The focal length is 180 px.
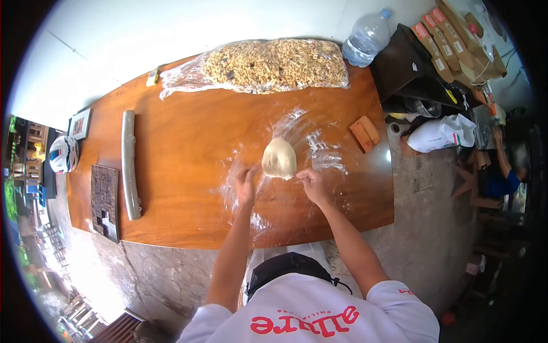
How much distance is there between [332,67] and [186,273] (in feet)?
6.630

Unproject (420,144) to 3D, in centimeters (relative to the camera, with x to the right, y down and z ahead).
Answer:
(147.1, -26.1, 128.1)

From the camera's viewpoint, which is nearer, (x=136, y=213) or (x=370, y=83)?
(x=136, y=213)

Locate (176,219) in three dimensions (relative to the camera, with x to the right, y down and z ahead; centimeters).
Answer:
(-41.1, 20.8, 64.3)

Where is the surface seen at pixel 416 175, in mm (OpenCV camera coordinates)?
(1531, 61, 1423)

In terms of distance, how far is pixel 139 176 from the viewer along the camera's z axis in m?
0.644

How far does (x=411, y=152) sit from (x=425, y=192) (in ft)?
1.772

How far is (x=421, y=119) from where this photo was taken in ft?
3.957

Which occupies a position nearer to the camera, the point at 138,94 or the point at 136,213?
the point at 136,213

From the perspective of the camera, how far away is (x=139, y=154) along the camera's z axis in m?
0.650

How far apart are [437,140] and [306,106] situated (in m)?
1.279

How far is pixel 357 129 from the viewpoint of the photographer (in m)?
0.654

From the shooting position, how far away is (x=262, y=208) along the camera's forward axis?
0.645 metres

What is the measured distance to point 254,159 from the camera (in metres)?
0.662

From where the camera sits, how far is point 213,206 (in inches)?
25.72

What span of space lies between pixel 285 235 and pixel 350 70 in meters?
0.786

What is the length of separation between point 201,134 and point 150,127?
282 millimetres

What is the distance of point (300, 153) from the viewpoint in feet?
2.184

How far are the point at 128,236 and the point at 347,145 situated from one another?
1.127m

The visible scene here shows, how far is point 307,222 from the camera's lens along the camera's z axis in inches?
25.65
